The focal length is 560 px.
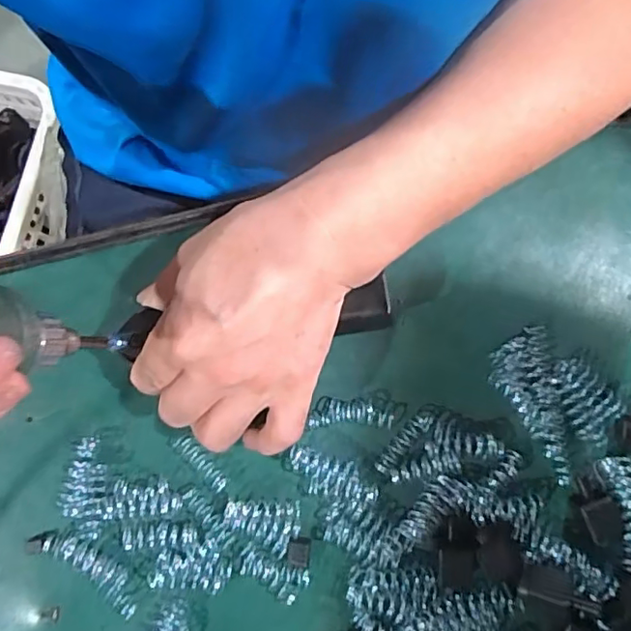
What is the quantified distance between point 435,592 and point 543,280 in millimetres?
187

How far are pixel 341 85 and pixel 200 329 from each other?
0.477 ft

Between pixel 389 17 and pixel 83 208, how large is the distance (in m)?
0.334

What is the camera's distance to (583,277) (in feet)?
1.125

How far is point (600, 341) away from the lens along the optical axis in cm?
33.9

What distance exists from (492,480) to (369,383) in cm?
8.5

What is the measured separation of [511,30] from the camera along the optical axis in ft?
0.800

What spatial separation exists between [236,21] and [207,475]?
24.0cm

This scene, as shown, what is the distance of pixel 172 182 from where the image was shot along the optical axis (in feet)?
1.394

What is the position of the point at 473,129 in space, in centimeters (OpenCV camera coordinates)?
(7.0, -8.3, 24.4)

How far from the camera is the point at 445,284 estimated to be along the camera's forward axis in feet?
1.121

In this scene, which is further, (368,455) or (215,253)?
(368,455)

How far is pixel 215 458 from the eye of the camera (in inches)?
13.07

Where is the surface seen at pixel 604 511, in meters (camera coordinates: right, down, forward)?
(0.153, 0.103, 0.311)

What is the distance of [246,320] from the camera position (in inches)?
9.77

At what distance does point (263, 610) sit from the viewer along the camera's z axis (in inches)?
12.88

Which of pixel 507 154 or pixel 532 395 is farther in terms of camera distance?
pixel 532 395

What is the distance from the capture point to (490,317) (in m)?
0.342

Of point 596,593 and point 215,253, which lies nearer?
point 215,253

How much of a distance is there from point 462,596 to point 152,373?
0.202m

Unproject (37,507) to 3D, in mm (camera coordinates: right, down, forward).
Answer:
(-157, 107, 329)
